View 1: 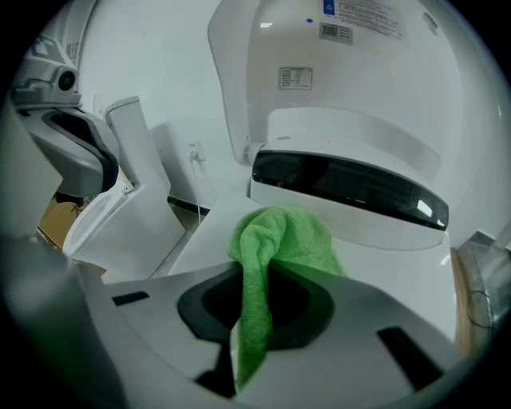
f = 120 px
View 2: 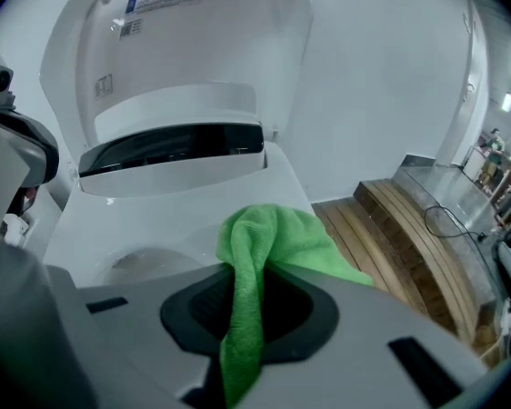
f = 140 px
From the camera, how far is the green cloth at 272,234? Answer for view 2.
~10.2 centimeters.
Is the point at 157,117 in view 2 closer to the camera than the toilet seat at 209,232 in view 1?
No.
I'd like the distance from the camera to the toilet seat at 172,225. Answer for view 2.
~13.7 centimeters.
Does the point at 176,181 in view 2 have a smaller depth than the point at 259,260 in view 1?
No.
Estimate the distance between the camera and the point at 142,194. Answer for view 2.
~13.8 centimeters.
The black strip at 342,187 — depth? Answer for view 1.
~10.1 centimeters.
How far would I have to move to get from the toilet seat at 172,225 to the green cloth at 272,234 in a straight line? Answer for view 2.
~11.0 centimeters.
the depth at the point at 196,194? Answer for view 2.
~14.8 centimeters.
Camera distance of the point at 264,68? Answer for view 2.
~15.0 centimeters.
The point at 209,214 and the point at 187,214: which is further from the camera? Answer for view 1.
The point at 187,214.
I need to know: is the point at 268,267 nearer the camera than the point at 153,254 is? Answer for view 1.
Yes.
